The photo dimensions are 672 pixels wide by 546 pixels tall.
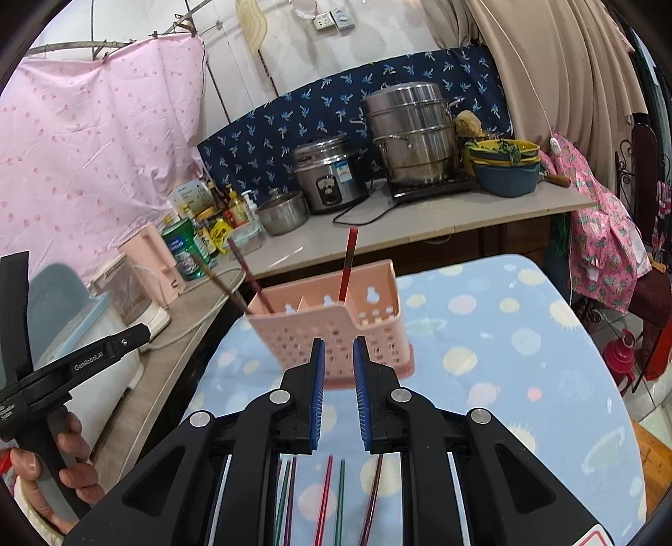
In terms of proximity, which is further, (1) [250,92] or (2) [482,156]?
(1) [250,92]

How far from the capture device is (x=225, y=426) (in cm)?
6.7

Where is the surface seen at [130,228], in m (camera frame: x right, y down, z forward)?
(-0.732, -0.191, 0.690)

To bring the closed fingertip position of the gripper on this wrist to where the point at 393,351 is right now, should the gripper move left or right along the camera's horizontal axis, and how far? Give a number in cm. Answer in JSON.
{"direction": "right", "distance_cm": 6.7}

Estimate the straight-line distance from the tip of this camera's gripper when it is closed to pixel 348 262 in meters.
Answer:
0.130

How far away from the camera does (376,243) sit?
61.4 centimetres

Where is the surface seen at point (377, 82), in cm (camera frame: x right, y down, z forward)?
(16.3, -82.1, 83.0)

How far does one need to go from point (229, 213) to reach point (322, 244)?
56.5 cm

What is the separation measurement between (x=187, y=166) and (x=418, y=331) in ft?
3.997

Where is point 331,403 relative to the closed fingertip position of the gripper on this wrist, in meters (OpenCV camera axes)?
(-0.010, 0.129, 0.200)

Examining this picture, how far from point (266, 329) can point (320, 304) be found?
81mm

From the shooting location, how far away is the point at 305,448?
64 millimetres

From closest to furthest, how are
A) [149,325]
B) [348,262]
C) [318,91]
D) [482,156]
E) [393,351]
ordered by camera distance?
[348,262], [393,351], [149,325], [482,156], [318,91]

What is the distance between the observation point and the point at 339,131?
98.0cm

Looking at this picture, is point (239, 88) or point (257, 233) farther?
point (239, 88)

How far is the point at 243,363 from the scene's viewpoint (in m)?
0.458

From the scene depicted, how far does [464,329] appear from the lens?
352mm

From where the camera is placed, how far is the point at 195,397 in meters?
0.414

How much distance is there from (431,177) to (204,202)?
1.010 m

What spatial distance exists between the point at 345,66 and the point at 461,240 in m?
0.939

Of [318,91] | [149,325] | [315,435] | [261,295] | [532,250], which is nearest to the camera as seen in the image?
[315,435]

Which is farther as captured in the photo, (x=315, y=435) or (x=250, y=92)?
(x=250, y=92)

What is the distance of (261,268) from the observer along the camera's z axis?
28.21 inches

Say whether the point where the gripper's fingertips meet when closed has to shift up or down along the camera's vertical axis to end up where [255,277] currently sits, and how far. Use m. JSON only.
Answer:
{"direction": "up", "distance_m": 0.049}

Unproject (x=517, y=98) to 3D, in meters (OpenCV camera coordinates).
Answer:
(0.711, -0.727, 0.642)

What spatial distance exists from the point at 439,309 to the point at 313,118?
0.963m

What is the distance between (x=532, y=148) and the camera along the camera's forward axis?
544mm
